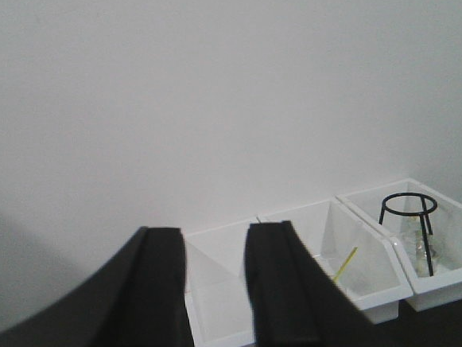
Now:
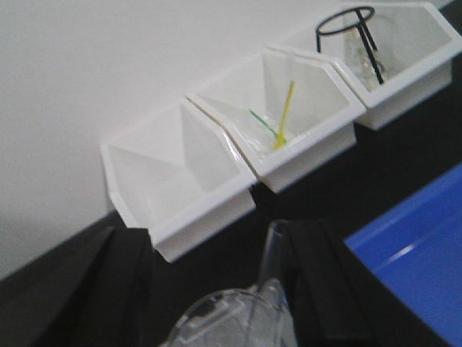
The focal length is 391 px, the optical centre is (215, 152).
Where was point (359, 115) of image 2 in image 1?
[405, 296]
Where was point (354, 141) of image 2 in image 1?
[396, 316]
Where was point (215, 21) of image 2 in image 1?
[298, 165]
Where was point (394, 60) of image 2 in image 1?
[445, 246]
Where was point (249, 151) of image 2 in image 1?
hidden
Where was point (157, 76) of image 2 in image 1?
[239, 195]
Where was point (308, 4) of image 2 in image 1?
[380, 171]
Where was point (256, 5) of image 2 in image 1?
[335, 161]
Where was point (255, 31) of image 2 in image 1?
[329, 181]
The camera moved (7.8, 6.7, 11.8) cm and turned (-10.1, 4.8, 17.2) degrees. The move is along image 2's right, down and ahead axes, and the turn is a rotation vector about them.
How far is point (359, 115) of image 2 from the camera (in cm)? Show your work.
In image 1: (405, 296)
Lens distortion: small
Corrected for the turn = (405, 296) rotated by (10.1, -4.8, -17.2) degrees = (382, 166)
Disparity in y = 166 - 115 = 51 px
Pixels from centre = 166 - 152 = 14 px
Depth = (focal length · move down - pixels from centre · move ahead) / disparity = (391 · 6.7 - 14 · 11.8) / 51 = (2619.7 - 165.2) / 51 = 2454.5 / 51 = 48.1 cm
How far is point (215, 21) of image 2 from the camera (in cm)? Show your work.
In image 1: (298, 165)
Lens distortion: small
Corrected for the turn = (298, 165) rotated by (10.1, -4.8, -17.2) degrees = (255, 77)
Disparity in y = 77 - 21 = 56 px
Pixels from centre = 77 - 152 = -75 px
Depth = (focal length · move down - pixels from centre · move ahead) / disparity = (391 · 6.7 - (-75) · 11.8) / 56 = (2619.7 - (-885)) / 56 = 3504.7 / 56 = 62.6 cm
